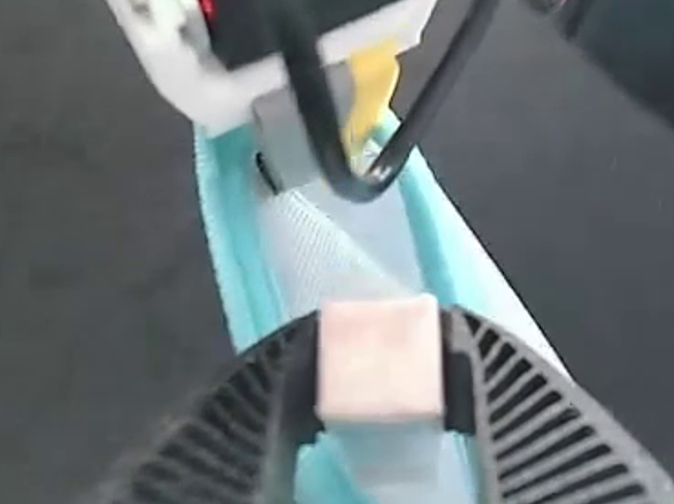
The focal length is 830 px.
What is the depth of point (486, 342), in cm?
12.0
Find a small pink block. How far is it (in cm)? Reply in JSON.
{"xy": [379, 351], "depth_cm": 11.8}
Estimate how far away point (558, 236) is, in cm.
38.8
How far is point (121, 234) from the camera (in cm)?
31.5
